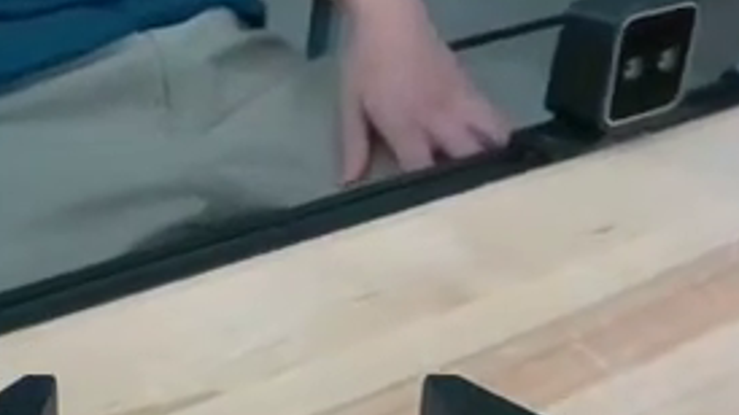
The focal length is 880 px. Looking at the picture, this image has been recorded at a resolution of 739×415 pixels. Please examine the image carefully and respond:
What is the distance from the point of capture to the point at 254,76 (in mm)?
676

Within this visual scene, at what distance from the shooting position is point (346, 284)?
0.281m

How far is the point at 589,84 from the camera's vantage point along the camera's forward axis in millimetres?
363

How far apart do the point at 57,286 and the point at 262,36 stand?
1.602 ft

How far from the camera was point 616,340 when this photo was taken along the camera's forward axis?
0.885 feet

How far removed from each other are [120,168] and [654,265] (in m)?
0.367

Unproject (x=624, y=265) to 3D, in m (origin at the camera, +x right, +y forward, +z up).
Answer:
(0.079, 0.305, -0.019)

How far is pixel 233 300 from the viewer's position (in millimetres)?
268

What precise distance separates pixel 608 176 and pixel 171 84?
1.156 feet

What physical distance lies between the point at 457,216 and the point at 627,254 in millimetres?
55

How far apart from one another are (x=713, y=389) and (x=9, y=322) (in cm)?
19.8

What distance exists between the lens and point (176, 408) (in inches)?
8.85

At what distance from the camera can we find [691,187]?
1.162 ft

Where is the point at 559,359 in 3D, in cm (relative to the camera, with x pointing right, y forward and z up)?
(5.1, 26.0, -4.3)

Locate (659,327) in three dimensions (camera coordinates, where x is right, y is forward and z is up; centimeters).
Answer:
(8.2, 27.8, -3.6)

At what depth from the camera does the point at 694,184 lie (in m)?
0.356

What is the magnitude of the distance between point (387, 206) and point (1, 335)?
0.473 ft

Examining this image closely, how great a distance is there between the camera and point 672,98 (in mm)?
384
